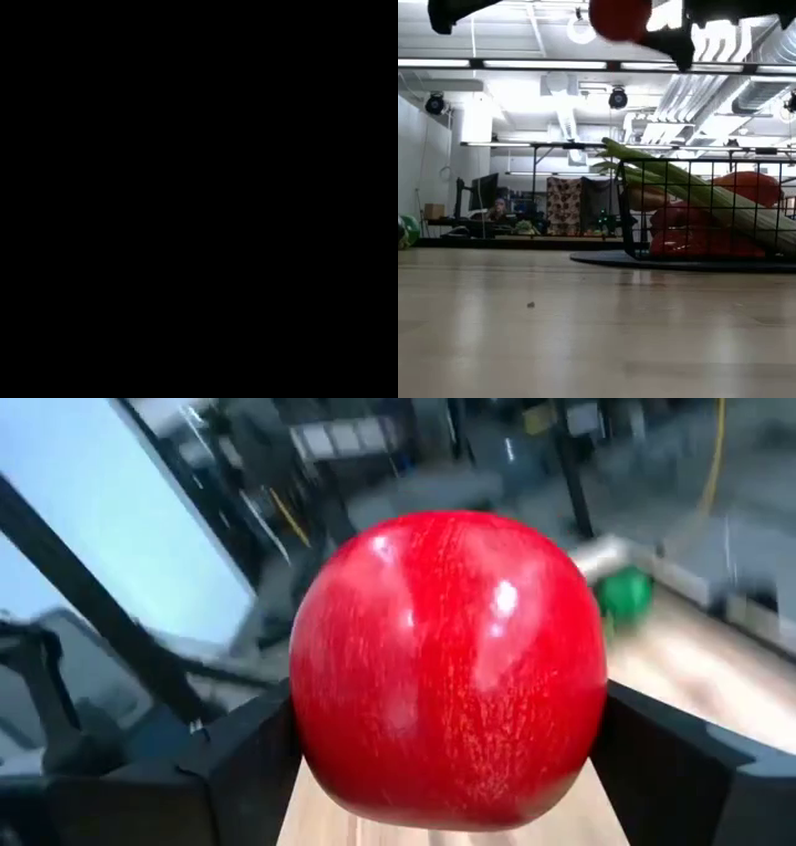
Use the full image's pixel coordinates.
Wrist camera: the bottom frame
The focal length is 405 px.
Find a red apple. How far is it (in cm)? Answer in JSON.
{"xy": [448, 672], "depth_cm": 7.4}
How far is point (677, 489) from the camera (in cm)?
260.7
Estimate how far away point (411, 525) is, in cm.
8.7
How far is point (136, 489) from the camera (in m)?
2.817
